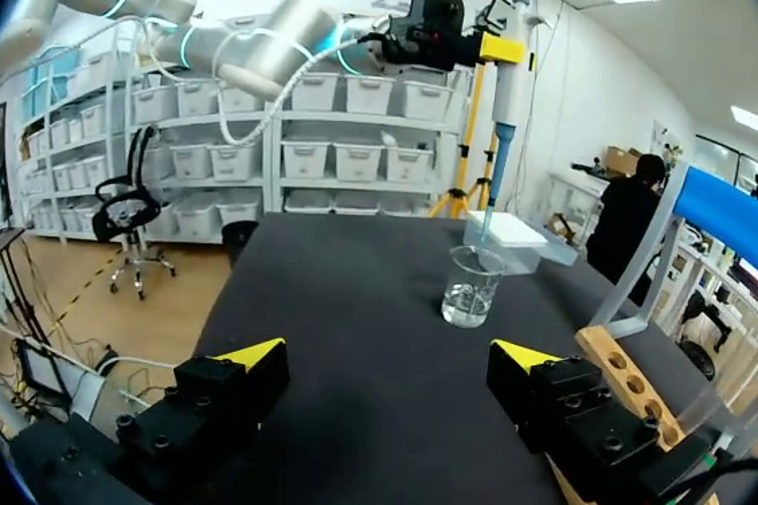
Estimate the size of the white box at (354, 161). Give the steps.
Real span ~ 24.8 cm
Edges: (337, 161), (378, 163)
Apparent span = sqrt((378 - 337)**2 + (163 - 161)**2) = 41 px
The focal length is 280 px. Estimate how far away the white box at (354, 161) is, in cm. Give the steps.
Distance from the camera = focal length * real span / apparent span = 280 * 24.8 / 41 = 169.4 cm
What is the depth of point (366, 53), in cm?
31.8
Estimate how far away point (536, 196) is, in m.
2.55
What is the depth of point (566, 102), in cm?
214.7
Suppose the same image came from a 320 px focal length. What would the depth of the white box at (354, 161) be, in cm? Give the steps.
Distance from the camera = focal length * real span / apparent span = 320 * 24.8 / 41 = 193.6 cm
